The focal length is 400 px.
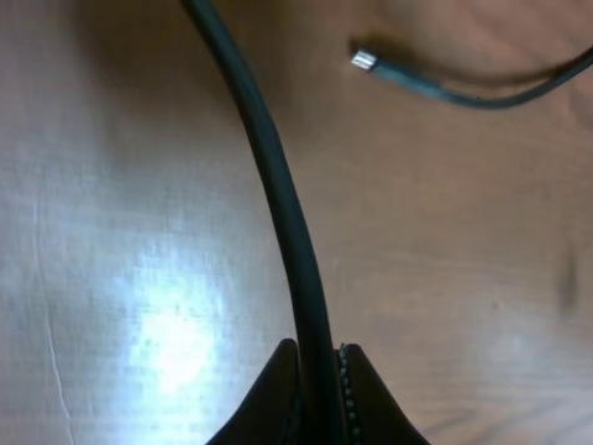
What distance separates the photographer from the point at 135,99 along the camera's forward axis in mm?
123

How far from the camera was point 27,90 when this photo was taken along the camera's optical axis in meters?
0.12

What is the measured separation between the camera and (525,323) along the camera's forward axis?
0.753ft

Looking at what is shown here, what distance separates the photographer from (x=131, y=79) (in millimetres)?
121

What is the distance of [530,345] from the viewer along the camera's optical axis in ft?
0.79

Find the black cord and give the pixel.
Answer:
(282,211)

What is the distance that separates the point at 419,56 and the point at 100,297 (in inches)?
5.63

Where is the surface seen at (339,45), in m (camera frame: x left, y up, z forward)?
(-0.015, 0.060, 0.134)

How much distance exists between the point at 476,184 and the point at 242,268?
109 millimetres

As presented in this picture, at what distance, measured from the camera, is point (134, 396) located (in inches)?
6.51

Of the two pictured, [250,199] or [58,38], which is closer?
[58,38]

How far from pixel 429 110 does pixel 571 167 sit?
9.3 cm

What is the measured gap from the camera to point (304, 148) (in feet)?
0.48

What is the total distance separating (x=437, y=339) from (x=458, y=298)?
2.6 centimetres

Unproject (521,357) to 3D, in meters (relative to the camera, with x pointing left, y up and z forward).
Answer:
(-0.142, -0.085, 0.242)

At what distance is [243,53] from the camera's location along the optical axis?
12.7cm

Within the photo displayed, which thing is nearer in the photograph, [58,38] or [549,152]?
[58,38]

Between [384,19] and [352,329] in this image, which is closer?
[384,19]
